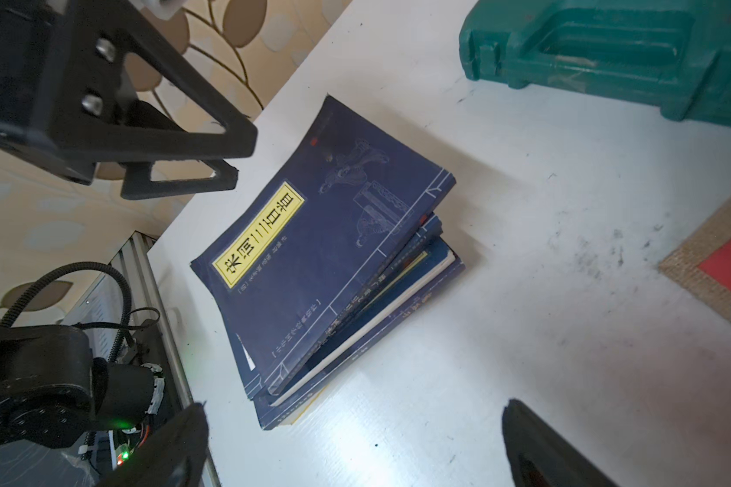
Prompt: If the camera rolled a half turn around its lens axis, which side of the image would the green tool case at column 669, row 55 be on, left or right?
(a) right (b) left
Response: (b) left

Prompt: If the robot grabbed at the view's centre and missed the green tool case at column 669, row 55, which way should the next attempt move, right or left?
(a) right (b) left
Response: (a) right

